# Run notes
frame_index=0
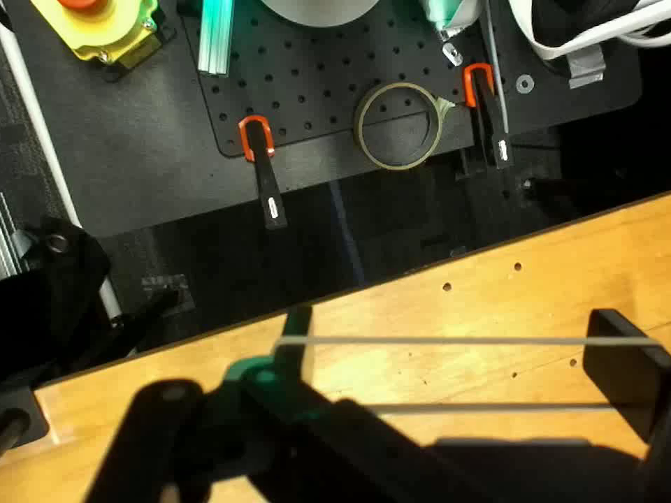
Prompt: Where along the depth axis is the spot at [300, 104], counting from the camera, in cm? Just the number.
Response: 49.7

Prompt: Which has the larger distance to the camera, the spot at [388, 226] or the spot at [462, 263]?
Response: spot at [388, 226]

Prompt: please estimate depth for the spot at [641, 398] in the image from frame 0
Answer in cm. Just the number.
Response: 12.8

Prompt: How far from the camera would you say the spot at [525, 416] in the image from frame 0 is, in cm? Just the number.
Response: 56.3

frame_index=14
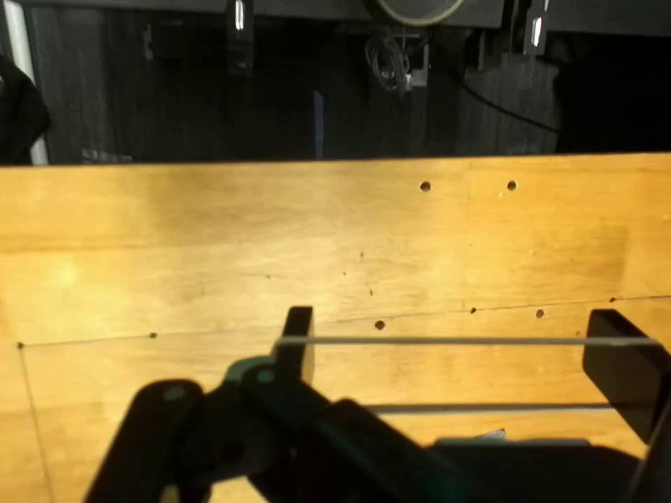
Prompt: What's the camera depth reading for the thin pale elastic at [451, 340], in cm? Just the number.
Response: 47.6

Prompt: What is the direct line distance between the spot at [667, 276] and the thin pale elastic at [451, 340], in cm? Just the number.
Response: 22.8

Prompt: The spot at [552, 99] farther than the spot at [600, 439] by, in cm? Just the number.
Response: 66.4

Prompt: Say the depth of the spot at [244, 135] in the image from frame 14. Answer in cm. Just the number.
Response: 116.7

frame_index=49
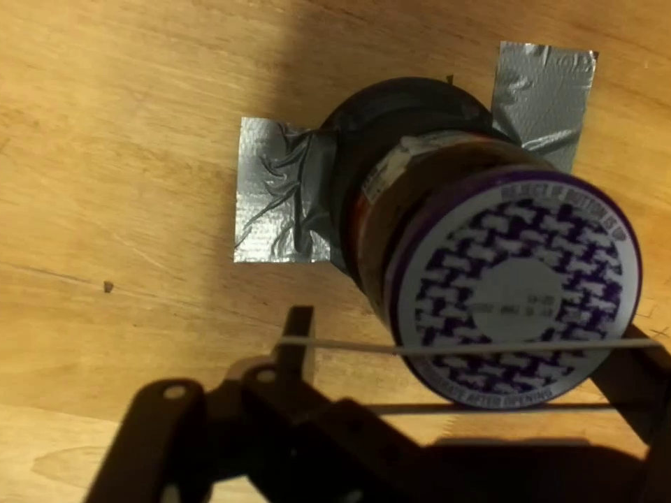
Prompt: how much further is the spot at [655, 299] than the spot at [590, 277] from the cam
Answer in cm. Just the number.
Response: 15.1

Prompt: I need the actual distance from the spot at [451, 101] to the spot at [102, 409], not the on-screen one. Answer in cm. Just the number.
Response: 23.8

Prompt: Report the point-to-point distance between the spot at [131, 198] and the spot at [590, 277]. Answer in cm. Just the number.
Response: 20.2

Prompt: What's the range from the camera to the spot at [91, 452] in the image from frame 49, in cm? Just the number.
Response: 28.5

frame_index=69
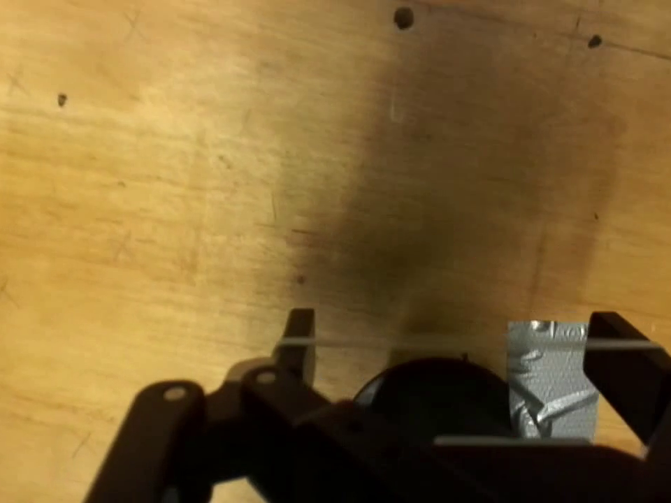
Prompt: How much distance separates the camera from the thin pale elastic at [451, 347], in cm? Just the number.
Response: 26.1

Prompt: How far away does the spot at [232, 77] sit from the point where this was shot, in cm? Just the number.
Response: 24.7

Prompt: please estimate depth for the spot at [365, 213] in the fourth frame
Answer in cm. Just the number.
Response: 25.4

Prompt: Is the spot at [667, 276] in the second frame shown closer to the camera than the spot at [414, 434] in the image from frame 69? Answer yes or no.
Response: no

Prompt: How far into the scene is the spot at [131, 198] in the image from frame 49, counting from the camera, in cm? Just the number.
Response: 24.6

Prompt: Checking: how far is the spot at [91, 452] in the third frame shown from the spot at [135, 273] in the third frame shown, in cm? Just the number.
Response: 10.9

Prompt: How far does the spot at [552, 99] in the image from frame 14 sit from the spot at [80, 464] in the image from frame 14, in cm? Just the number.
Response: 117.5

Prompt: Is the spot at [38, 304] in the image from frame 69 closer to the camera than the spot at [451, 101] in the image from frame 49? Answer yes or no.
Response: no

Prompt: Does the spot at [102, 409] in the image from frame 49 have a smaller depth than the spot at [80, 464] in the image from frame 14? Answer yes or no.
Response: yes

